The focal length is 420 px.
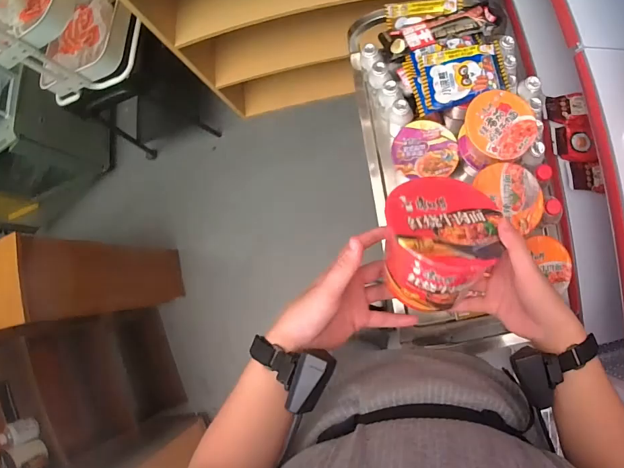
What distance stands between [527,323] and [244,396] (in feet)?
1.049

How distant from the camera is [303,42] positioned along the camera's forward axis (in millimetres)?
1456

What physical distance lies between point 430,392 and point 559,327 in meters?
0.162

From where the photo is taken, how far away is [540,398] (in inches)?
14.67

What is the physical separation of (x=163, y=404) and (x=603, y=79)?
175.7 centimetres

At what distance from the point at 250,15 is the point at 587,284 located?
1.303 meters

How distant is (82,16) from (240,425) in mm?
1141

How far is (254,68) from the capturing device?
1436mm

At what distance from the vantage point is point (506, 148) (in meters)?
0.662

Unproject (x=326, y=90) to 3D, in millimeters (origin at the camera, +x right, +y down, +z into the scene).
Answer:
(42, -586, 1628)

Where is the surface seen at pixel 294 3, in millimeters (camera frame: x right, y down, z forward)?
(-96, -772, 1245)

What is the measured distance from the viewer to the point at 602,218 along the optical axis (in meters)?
0.879

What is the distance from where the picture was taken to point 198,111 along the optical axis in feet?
5.469

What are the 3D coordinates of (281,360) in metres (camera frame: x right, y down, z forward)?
(-0.035, 0.130, 0.418)

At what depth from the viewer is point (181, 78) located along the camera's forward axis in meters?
1.577

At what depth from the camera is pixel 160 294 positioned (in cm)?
154.1

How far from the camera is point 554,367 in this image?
363mm

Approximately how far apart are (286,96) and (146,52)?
653 mm
